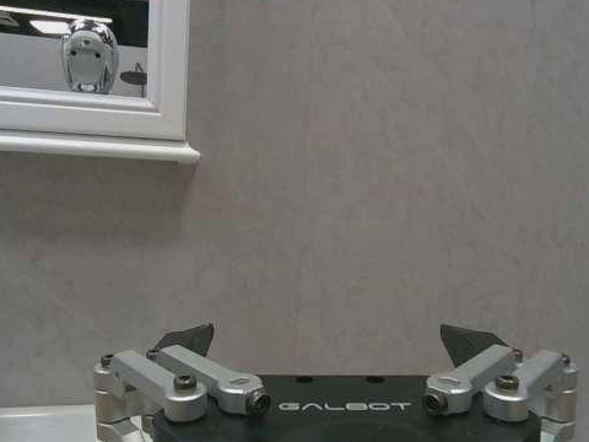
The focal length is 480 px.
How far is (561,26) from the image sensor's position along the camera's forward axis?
832mm

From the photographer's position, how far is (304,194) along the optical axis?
0.77 m

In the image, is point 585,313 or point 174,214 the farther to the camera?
point 585,313

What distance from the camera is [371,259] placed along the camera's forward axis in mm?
797

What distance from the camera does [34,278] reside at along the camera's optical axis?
27.24 inches

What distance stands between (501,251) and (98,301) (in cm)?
67.3

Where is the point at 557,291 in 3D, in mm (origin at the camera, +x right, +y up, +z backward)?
(488, -131, -875)

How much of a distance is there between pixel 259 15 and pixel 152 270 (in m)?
0.42

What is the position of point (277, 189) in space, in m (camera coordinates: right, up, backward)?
(-0.026, 0.049, -0.757)

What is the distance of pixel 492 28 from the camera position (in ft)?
2.65

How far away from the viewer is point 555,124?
2.779 ft

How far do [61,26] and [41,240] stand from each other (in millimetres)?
293

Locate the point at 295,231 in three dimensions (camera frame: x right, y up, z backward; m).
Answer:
(0.001, -0.017, -0.767)

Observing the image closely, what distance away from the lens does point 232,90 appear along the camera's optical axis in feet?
2.40

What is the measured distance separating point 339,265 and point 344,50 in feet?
1.13

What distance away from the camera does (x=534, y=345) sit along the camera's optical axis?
86.7 centimetres

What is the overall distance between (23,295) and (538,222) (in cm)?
85.0

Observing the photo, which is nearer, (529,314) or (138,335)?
(138,335)

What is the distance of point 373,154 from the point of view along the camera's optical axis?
78.4 centimetres

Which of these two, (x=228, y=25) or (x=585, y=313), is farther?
(x=585, y=313)

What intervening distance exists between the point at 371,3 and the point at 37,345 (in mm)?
728
